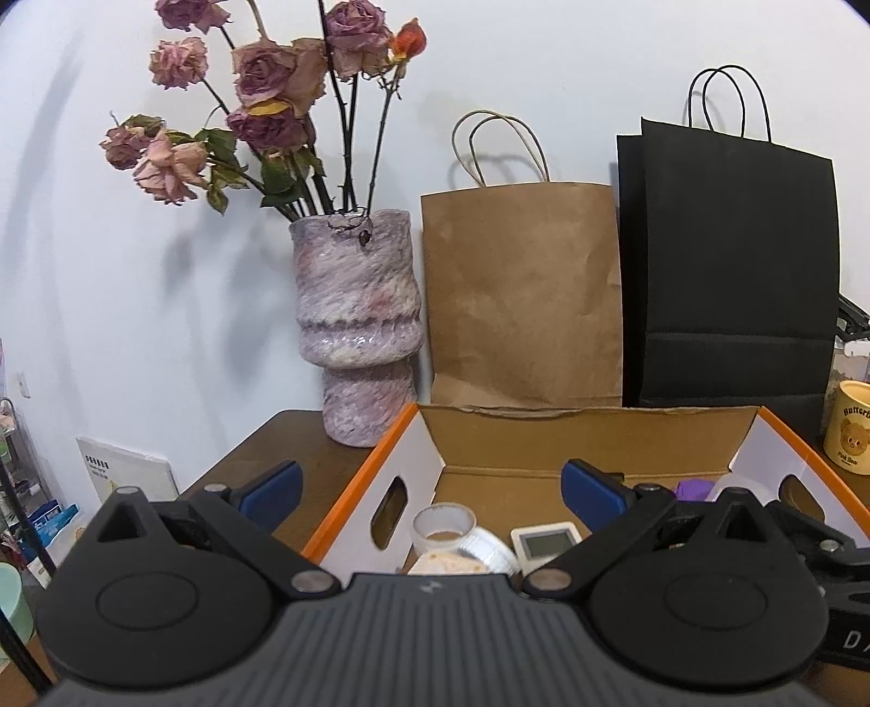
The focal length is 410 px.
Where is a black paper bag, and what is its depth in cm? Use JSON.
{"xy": [729, 229], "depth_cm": 28.7}
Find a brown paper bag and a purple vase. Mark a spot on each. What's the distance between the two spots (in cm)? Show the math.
Brown paper bag: at (523, 295), depth: about 38.9 cm
Purple vase: at (358, 305), depth: about 36.3 cm
Difference in the image plane: about 15.8 cm
Depth difference = 38.9 - 36.3 = 2.6 cm
Total distance = sqrt(difference in the image plane^2 + depth difference^2) = sqrt(15.8^2 + 2.6^2) = 16.0 cm
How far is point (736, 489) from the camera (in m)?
0.08
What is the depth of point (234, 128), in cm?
25.7
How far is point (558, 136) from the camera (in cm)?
39.0
